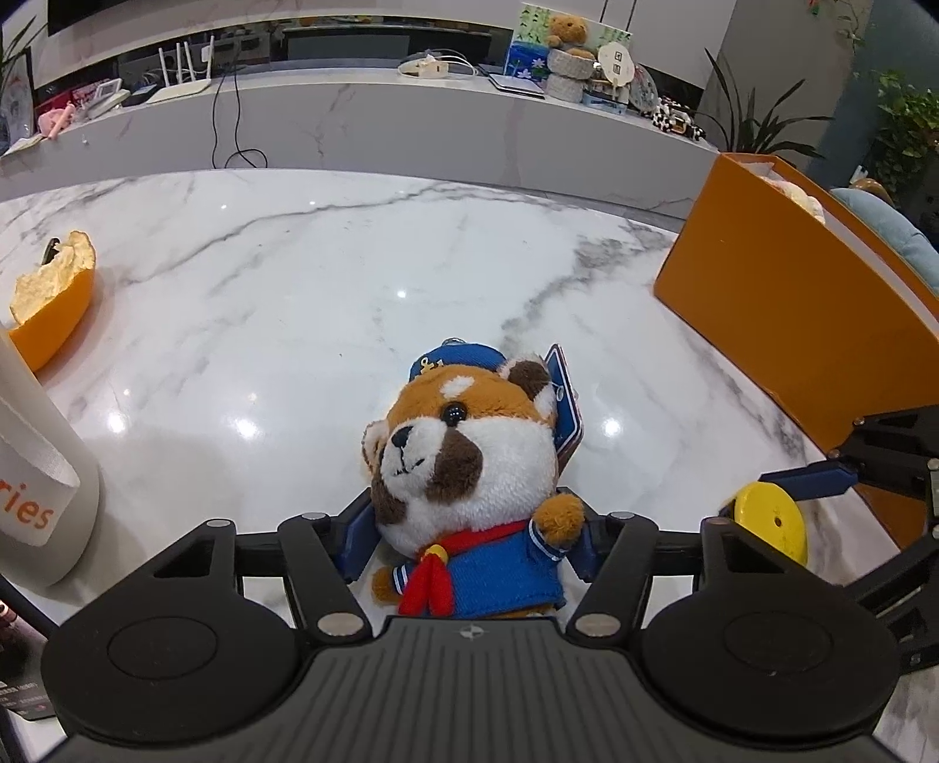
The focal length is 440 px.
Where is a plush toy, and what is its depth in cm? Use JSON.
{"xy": [461, 459], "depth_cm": 11.6}
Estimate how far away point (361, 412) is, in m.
0.19
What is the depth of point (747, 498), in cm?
17.2
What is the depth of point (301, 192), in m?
0.31
